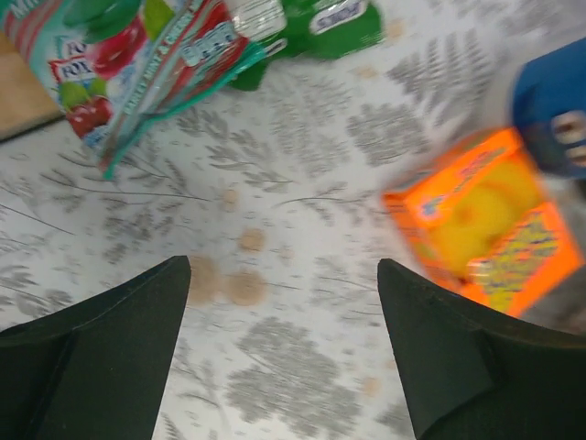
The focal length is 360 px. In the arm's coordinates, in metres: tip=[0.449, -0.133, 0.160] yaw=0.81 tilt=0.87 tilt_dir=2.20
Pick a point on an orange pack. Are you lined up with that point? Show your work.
Orange pack: at (477, 217)
Spot straight below the gripper: (248, 242)
Gap right in the image ≈ 0.174 m
Gap up in the image ≈ 0.019 m
Image right, in the arm's axes = (cos(yaw), sin(yaw)) = (cos(0.81), sin(0.81)) = (0.689, 0.724)
Image up, in the arm's axes = (-sin(yaw), cos(yaw)) = (-0.724, 0.689)
Move = gap right × image right + gap up × image up = 0.174 × (0.689, 0.724) + 0.019 × (-0.724, 0.689) = (0.106, 0.139) m
Goal = tip + move = (0.449, -0.133) + (0.106, 0.139) = (0.555, 0.006) m
Distance to move = √(0.106² + 0.139²) = 0.175 m
Lined up (within 0.02 m)? 0.175 ≥ 0.02, so no
